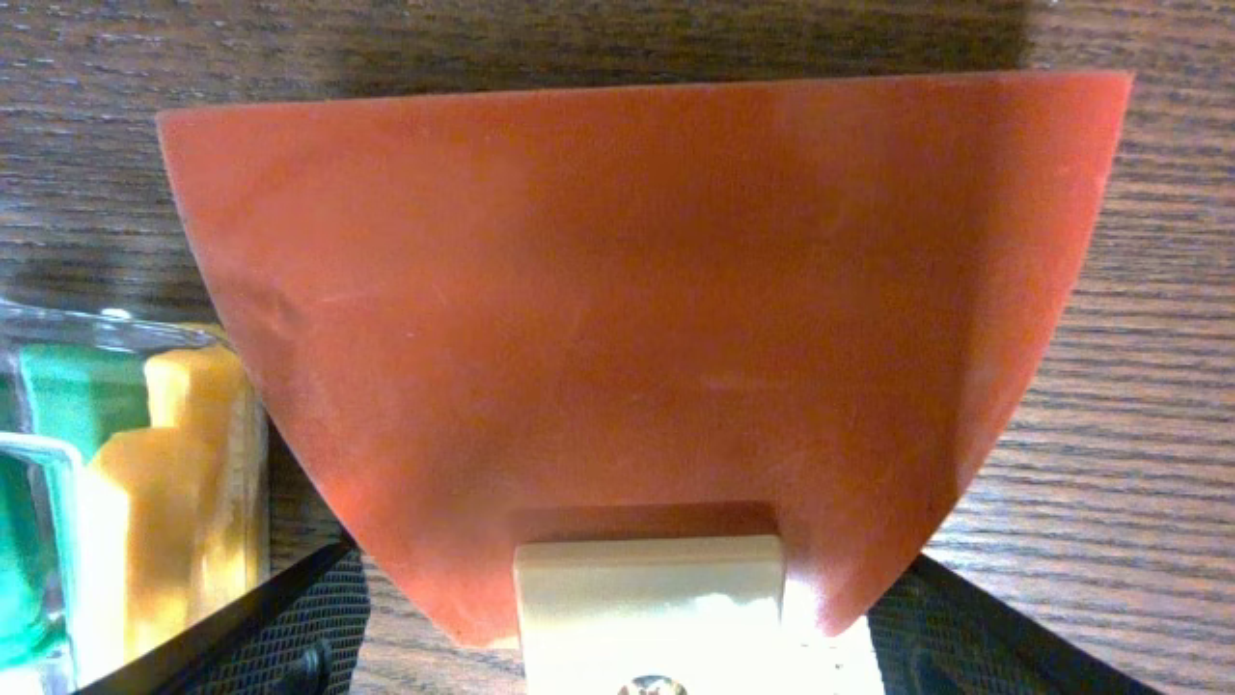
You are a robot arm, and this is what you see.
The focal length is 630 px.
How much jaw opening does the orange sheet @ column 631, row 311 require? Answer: approximately 5.2 cm
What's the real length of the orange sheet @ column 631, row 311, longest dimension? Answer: approximately 9.1 cm
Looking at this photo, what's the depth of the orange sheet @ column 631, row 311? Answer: approximately 7.0 cm
